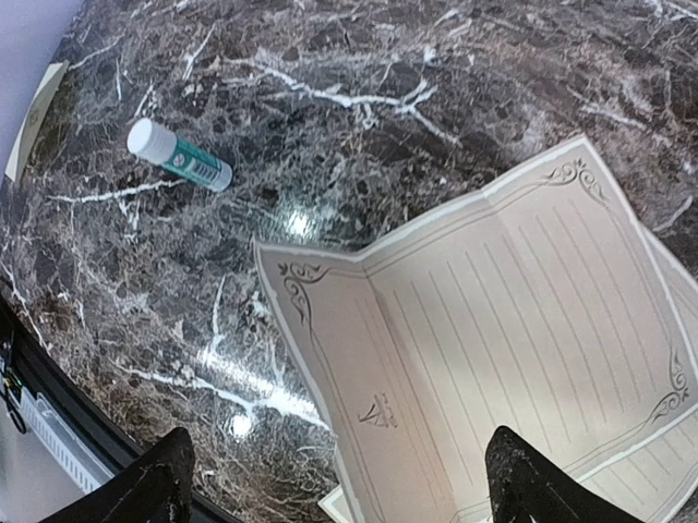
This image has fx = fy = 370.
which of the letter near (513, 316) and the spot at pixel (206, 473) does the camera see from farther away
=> the spot at pixel (206, 473)
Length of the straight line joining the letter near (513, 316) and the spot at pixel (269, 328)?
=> around 15.6 cm
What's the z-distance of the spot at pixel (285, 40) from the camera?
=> around 28.2 cm
